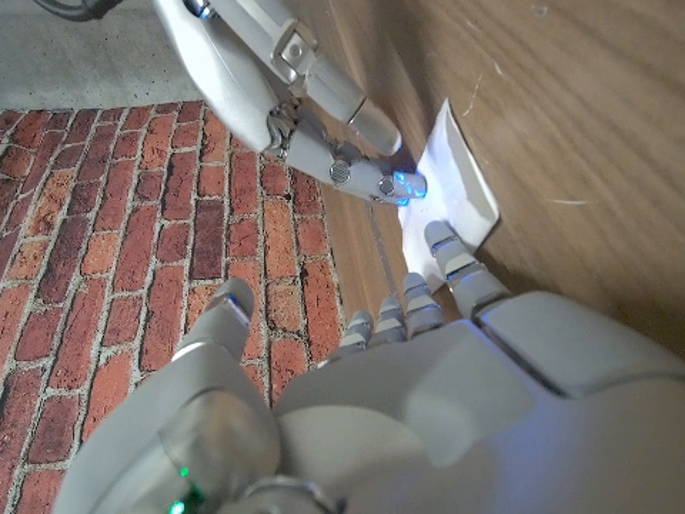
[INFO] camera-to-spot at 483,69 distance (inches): 5.9
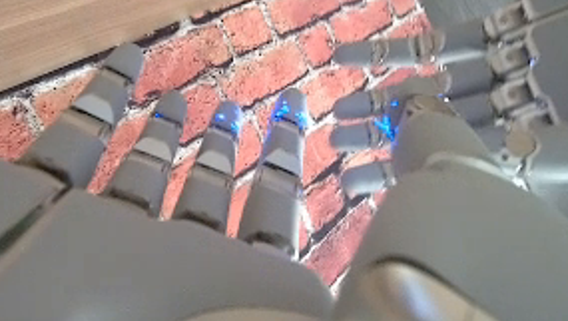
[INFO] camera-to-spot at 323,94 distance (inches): 29.3
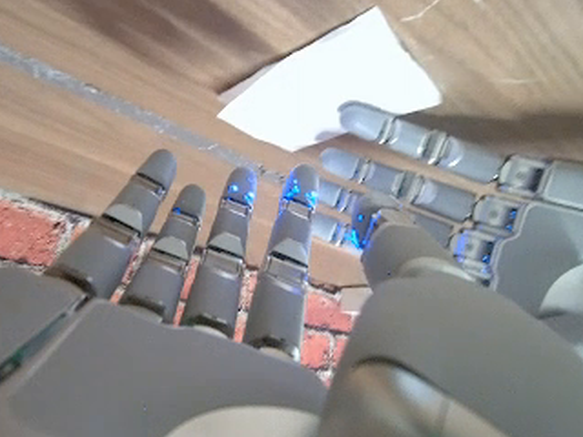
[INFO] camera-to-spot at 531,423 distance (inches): 2.2
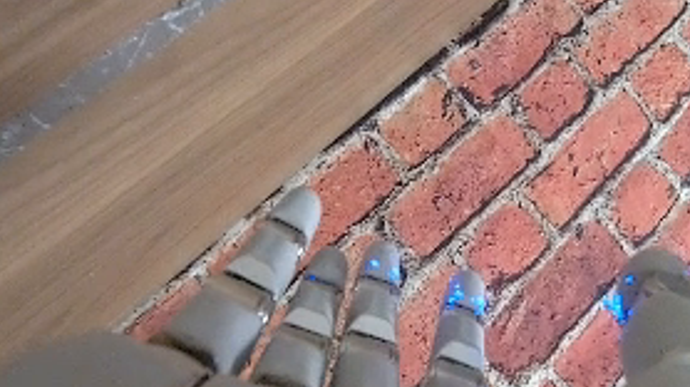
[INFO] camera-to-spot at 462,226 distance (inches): 20.7
